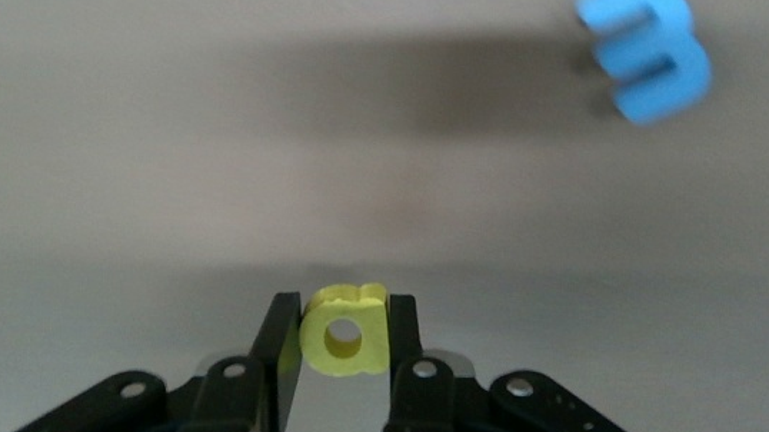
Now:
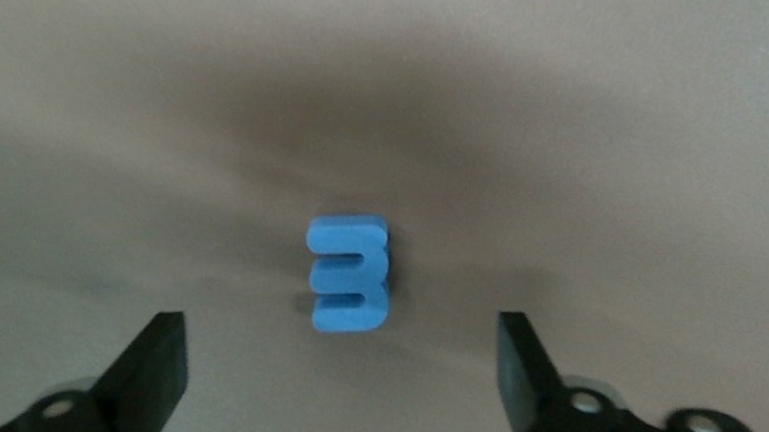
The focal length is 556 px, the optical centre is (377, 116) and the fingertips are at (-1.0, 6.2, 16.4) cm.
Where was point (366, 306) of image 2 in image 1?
[683, 72]
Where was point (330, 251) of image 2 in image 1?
[613, 21]
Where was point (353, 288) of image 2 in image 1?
[659, 55]
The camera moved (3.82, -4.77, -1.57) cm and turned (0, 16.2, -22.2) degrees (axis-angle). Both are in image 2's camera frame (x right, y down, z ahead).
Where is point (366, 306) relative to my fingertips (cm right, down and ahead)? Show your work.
Match in image 1: (683, 72)
Lens distortion: small
Without the rotation = (683, 72) rotated by (0, -16.2, 22.2) degrees = (500, 155)
Parallax in y = 155 − 306 = -151 px
Pixels from centre = 155 − 116 = 39 px
Depth = (focal length × move down − pixels from centre × move ahead) / parallax = (556 × (-4.77) − 39 × (-1.57)) / (-151) = (-2652.12 − (-61.23)) / (-151) = -2590.89 / (-151) = 17.2 cm
Right of the camera = (x − centre x) × depth / focal length = (366 − 377) × 17.2 / 556 = -0.3 cm
Down from the camera = (y − centre y) × depth / focal length = (306 − 116) × 17.2 / 556 = 5.9 cm
From the fingertips = (right, down, depth) − fingertips = (-0.3, 5.9, 17.2) − (-1.0, 6.2, 16.4) = (0.7, -0.3, 0.8) cm
Would the fingertips close on that exact spot? maybe
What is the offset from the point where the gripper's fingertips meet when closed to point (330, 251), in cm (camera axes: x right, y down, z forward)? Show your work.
Match in image 1: (613, 21)
Lens distortion: small
Without the rotation = (613, 21) rotated by (0, -16.2, 22.2) degrees = (463, 88)
Parallax in y = 88 − 251 = -163 px
Pixels from centre = 88 − 116 = -28 px
Depth = (focal length × move down − pixels from centre × move ahead) / parallax = (556 × (-4.77) − (-28) × (-1.57)) / (-163) = (-2652.12 − 43.96) / (-163) = -2696.08 / (-163) = 16.5 cm
Right of the camera = (x − centre x) × depth / focal length = (330 − 377) × 16.5 / 556 = -1.4 cm
Down from the camera = (y − centre y) × depth / focal length = (251 − 116) × 16.5 / 556 = 4.0 cm
From the fingertips = (right, down, depth) − fingertips = (-1.4, 4.0, 16.5) − (-1.0, 6.2, 16.4) = (-0.4, -2.2, 0.1) cm
Would the fingertips close on that exact spot? no
